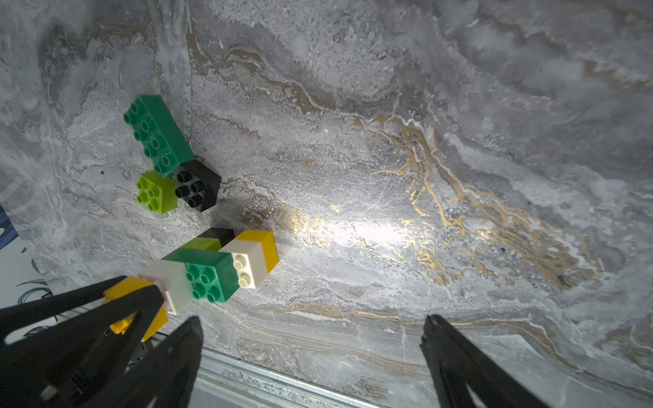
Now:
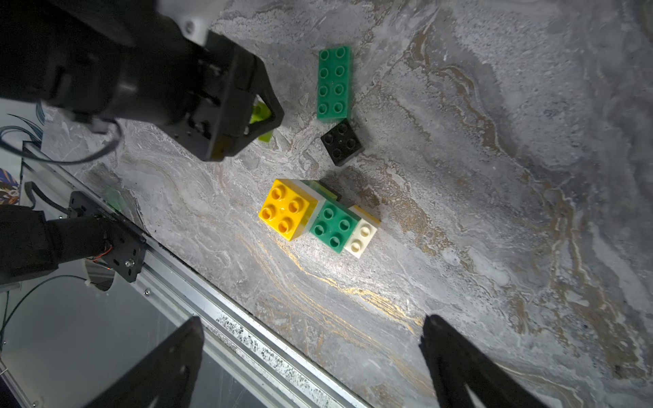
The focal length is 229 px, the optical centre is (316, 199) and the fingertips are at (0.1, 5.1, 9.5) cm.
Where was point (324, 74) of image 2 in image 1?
[138, 136]
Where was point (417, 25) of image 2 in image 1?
[181, 28]
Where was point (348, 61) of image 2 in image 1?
[148, 108]
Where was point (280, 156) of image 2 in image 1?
[174, 220]
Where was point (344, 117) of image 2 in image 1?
[178, 166]
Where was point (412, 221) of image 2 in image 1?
[295, 223]
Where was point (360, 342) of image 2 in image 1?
[323, 349]
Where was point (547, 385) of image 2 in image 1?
[498, 325]
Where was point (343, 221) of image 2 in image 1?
[205, 277]
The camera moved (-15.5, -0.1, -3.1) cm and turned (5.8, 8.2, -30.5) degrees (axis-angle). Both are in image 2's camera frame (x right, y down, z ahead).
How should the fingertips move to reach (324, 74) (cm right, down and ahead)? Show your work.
Same point in image 1: (138, 136)
Lens distortion: small
Without the rotation = (138, 136) rotated by (-5.8, -8.2, 30.5) degrees = (148, 58)
Shift in x = 148 - 324 = -176 px
Pixels from centre = 148 - 316 = -168 px
Depth = (focal length × move right - pixels from centre × move ahead) / shift = (229 × (-15.5) - (-168) × (-3.1)) / (-176) = (-3549.5 - 520.8) / (-176) = -4070.3 / (-176) = 23.1 cm
Right of the camera ≈ 0.8 cm
Down from the camera ≈ -11.8 cm
From the fingertips = (right, down, depth) - fingertips = (0.8, -11.8, 23.1) - (0.1, 5.1, 9.5) = (0.7, -16.9, 13.6) cm
Would the fingertips close on that exact spot? no
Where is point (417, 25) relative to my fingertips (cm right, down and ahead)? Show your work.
Same point in image 1: (181, 28)
Lens distortion: small
Without the rotation = (181, 28) rotated by (-5.8, -8.2, 30.5) degrees = (250, 1)
Shift in x = 250 - 417 = -167 px
Pixels from centre = 250 - 316 = -66 px
Depth = (focal length × move right - pixels from centre × move ahead) / shift = (229 × (-15.5) - (-66) × (-3.1)) / (-167) = (-3549.5 - 204.6) / (-167) = -3754.1 / (-167) = 22.5 cm
Right of the camera ≈ 10.0 cm
Down from the camera ≈ -16.0 cm
From the fingertips = (right, down, depth) - fingertips = (10.0, -16.0, 22.5) - (0.1, 5.1, 9.5) = (9.9, -21.1, 13.0) cm
Would the fingertips close on that exact spot? no
